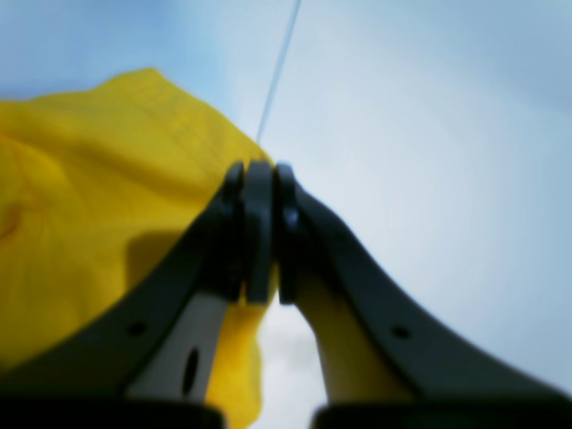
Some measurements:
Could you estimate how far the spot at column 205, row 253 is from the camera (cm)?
7.7 cm.

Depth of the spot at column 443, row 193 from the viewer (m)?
0.232 m.

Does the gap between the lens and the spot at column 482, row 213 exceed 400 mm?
No.

